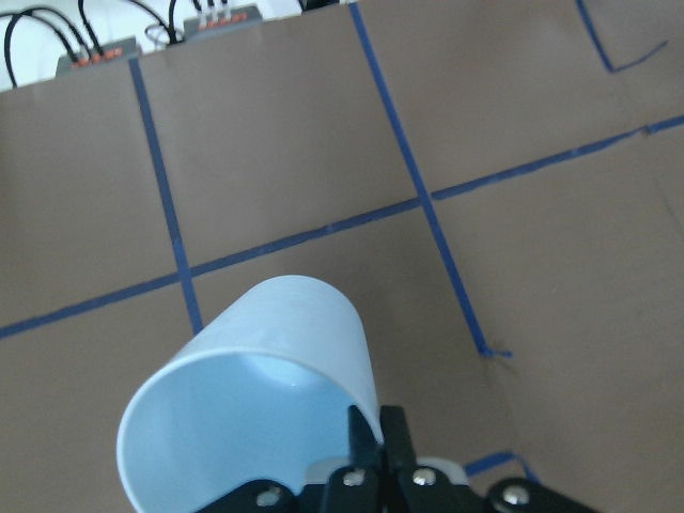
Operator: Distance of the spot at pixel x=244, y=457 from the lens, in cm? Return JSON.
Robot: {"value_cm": 17.6}
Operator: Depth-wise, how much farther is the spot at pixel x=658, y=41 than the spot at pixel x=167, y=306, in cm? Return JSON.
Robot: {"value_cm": 10.7}
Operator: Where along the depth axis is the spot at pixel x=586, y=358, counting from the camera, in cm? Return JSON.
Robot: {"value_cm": 45.7}
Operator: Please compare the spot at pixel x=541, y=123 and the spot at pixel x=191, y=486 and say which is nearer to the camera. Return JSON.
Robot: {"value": "spot at pixel x=191, y=486"}
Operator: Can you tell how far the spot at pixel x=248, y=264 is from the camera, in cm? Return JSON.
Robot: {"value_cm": 46.4}
